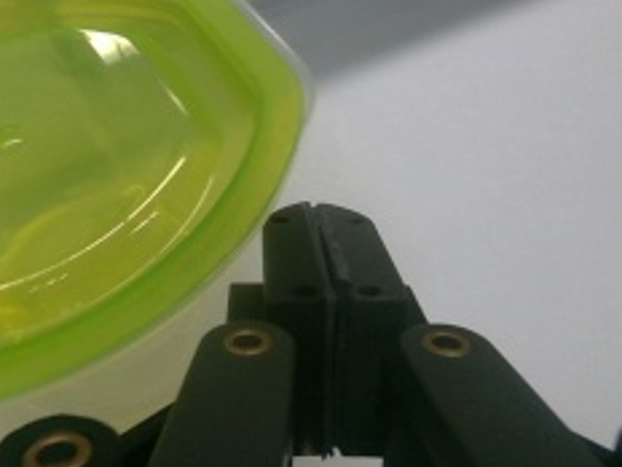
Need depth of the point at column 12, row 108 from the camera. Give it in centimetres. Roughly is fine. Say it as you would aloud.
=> Seventeen centimetres
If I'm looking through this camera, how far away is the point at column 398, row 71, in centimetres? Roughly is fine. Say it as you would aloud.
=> Twenty-one centimetres
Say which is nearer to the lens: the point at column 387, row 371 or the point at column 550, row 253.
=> The point at column 387, row 371
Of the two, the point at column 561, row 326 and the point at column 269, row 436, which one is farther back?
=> The point at column 561, row 326
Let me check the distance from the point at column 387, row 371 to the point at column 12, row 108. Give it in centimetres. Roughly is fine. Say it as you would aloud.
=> Fifteen centimetres
